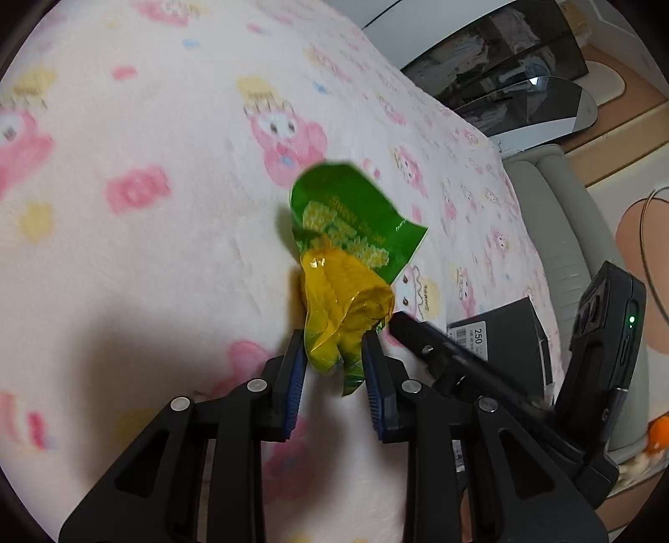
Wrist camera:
**Question:** Tell me how far into the scene the spot at [166, 262] sits, measured from the camera. Report lengths in centimetres. Answer in a sentence.
**Answer:** From where the picture was taken, the spot at [166, 262] is about 9.2 centimetres away.

**Question:** From the viewpoint of this shot, is the spot at [418, 287] under 50 centimetres away?
**Answer:** yes

**Question:** hey which is further back, the spot at [325, 153] or the spot at [376, 130]
Answer in a sentence.
**Answer:** Of the two, the spot at [325, 153] and the spot at [376, 130], the farther is the spot at [376, 130].

**Question:** Given 40 centimetres, is the spot at [348, 134] nearer the camera than that?
**Answer:** yes

**Question:** Relative to the camera, is the spot at [189, 177] nearer than the spot at [301, 106]?
**Answer:** yes

